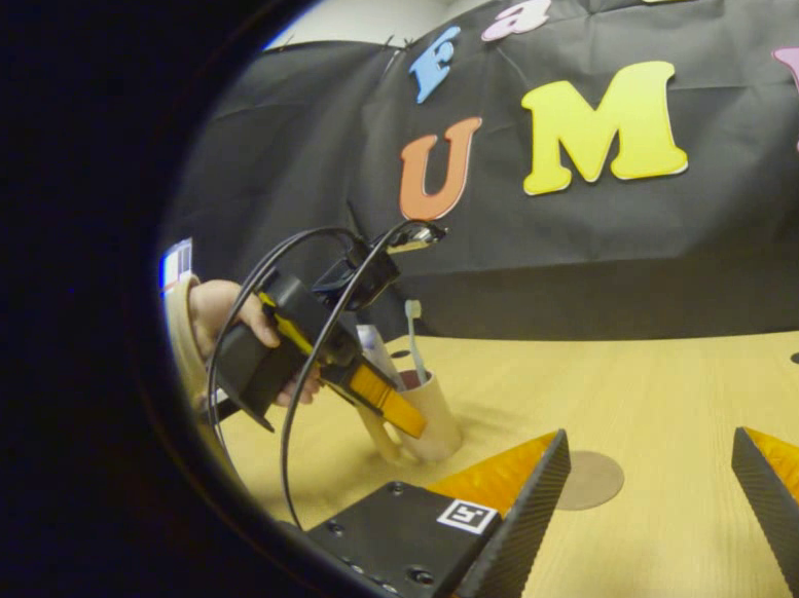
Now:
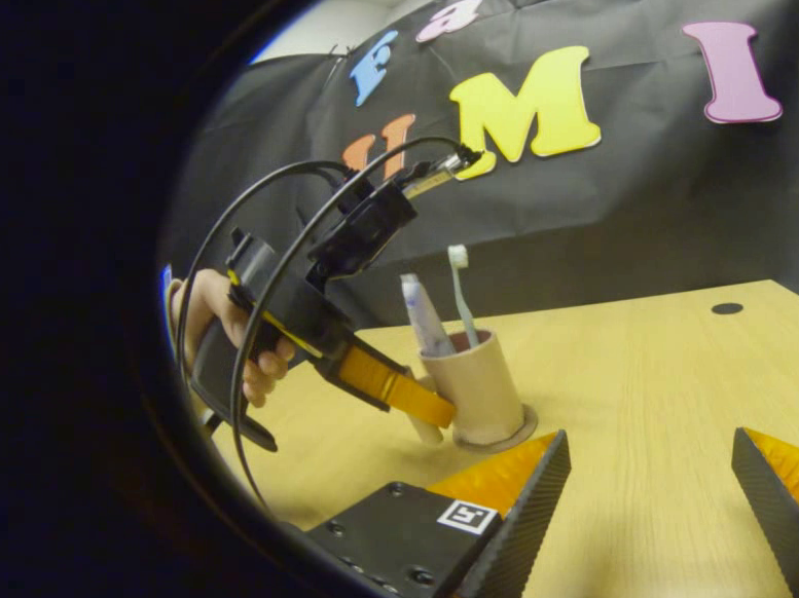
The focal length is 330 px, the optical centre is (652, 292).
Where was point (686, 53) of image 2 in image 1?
[777, 81]
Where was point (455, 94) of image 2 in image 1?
[527, 100]
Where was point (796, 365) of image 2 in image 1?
out of view
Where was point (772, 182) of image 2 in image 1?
out of view
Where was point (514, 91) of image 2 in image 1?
[593, 105]
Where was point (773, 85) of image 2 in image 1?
out of view
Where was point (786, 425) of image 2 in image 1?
out of view
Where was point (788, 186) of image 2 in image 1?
out of view
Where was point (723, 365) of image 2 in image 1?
out of view
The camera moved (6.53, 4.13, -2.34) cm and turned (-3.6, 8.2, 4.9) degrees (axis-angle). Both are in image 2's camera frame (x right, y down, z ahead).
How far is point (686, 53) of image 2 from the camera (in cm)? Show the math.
In image 1: (777, 81)
Lens distortion: too large to triangulate
Estimated depth: about 51.0 cm
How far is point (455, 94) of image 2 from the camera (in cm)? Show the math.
In image 1: (527, 100)
Lens distortion: too large to triangulate
Estimated depth: about 57.1 cm
